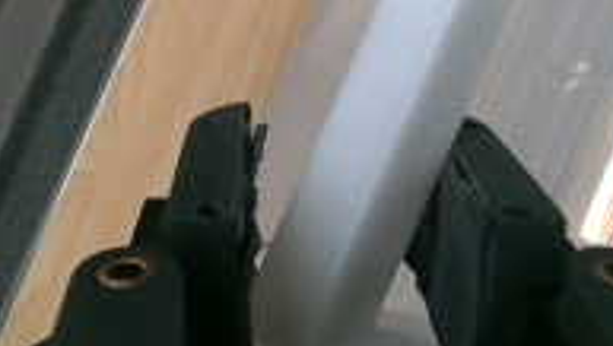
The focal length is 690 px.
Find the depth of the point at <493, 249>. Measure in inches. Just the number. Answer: 3.1
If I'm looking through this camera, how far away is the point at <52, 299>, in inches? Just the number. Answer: 17.6
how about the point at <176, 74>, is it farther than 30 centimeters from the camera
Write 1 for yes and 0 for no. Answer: 1
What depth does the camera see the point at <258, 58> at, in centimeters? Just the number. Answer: 41.2
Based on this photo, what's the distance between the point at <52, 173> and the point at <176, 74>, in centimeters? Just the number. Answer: 99.3
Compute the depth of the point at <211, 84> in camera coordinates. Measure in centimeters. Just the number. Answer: 42.5
